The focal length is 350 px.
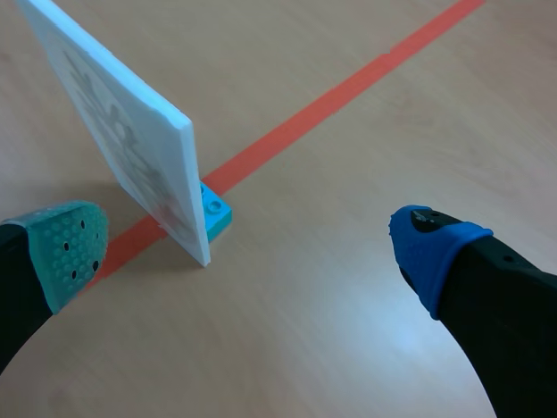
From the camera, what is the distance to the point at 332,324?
231 mm

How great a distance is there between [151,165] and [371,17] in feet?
1.06

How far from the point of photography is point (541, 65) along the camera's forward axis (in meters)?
0.35

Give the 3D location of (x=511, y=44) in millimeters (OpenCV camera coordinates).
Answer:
(247, -175, 364)

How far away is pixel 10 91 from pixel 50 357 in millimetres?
225

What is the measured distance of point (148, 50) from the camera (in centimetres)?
32.4

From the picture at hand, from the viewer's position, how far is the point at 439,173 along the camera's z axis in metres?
0.29

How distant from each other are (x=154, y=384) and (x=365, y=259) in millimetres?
160

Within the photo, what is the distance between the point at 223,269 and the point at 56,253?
0.15 metres

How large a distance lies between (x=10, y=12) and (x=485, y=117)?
1.505ft

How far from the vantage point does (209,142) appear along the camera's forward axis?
11.23 inches

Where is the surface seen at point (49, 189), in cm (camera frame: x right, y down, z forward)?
(-17.0, -1.4, 25.7)

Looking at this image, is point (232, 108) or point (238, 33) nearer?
point (232, 108)

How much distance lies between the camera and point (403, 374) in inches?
8.69

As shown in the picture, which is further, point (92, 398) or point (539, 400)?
point (92, 398)

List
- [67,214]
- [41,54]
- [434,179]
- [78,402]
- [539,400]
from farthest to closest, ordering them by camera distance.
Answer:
[41,54] > [434,179] > [78,402] > [67,214] > [539,400]

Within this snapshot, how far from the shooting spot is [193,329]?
0.735 ft

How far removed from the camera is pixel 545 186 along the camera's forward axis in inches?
11.40

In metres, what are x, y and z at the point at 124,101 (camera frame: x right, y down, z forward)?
(-0.053, -0.037, 0.119)

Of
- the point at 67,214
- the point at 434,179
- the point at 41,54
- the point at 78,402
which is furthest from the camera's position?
the point at 41,54

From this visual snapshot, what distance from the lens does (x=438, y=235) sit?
9.0 centimetres

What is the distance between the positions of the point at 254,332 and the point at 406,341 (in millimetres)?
101

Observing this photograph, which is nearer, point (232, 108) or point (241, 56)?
point (232, 108)
